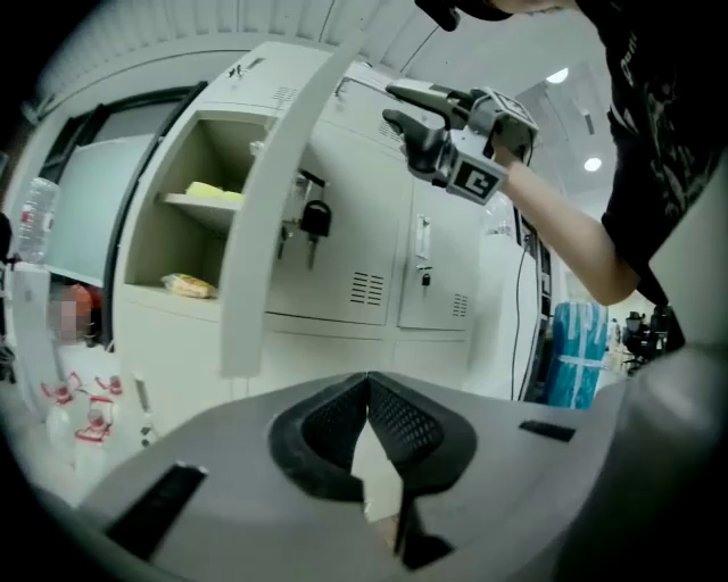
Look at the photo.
[request] between the spot at pixel [386, 146] and the spot at pixel [320, 258] which is further from camera
[reply] The more distant is the spot at pixel [386, 146].
[request] between the spot at pixel [395, 267] and the spot at pixel [333, 355] which is further from camera
[reply] The more distant is the spot at pixel [395, 267].
[request] Say the depth of the spot at pixel [349, 331]. Roughly is fine.
[reply] It's roughly 327 mm from the lens.
